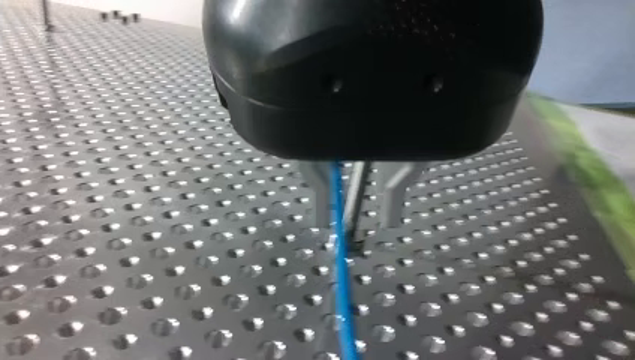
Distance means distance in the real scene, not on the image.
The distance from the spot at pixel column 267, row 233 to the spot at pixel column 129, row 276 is 6.7cm.
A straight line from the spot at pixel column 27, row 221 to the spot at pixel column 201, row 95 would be 21.4cm long.
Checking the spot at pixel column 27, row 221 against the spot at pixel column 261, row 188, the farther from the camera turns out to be the spot at pixel column 261, row 188.
